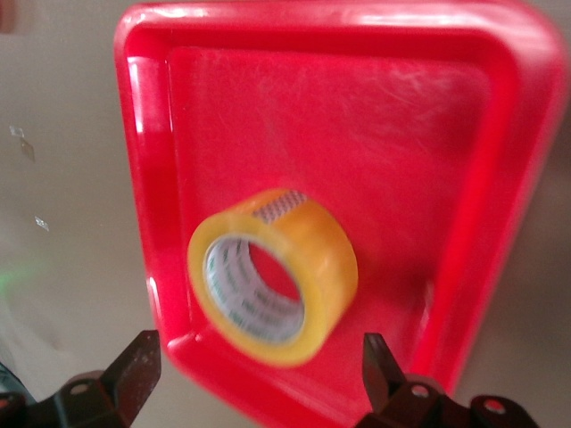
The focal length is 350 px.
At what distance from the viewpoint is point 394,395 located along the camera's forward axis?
0.104 metres

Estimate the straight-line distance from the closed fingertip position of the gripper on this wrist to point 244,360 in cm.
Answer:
20.2

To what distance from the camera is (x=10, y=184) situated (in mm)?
501

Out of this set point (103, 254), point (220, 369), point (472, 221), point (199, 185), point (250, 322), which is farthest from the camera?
point (103, 254)

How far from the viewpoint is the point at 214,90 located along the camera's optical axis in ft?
0.805

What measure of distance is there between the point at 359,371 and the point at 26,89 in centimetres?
45.4

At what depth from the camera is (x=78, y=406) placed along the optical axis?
98mm

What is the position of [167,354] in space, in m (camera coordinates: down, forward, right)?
(0.147, 0.363, -0.127)

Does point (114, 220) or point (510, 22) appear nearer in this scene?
point (510, 22)

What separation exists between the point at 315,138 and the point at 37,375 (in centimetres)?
95.6

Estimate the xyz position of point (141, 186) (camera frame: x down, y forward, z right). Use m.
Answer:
(-0.024, 0.283, -0.120)

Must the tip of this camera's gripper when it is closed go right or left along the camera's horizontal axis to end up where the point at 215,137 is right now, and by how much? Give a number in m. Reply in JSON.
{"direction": "left", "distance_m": 0.044}

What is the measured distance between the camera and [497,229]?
159 millimetres

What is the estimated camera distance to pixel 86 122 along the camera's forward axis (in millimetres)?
347

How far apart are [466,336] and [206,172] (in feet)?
0.699

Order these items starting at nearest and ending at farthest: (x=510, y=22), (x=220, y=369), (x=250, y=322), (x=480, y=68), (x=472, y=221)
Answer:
(x=510, y=22), (x=480, y=68), (x=472, y=221), (x=250, y=322), (x=220, y=369)

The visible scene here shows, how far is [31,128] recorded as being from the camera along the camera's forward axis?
410mm

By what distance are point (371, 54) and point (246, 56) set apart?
8.4 centimetres

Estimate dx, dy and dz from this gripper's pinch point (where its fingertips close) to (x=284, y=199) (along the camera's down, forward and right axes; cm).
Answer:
(-7.0, 6.6, 0.8)

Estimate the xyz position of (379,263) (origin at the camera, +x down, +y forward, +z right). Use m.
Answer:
(0.032, 0.226, 0.060)

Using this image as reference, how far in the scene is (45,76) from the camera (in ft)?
1.166

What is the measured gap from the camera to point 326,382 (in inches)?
11.56

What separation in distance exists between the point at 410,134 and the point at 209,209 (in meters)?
0.176

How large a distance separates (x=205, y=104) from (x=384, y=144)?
13.6 centimetres

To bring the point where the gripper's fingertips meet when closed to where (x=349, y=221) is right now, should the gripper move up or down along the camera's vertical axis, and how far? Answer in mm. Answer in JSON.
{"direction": "up", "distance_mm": 56}

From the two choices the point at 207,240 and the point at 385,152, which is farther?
the point at 207,240
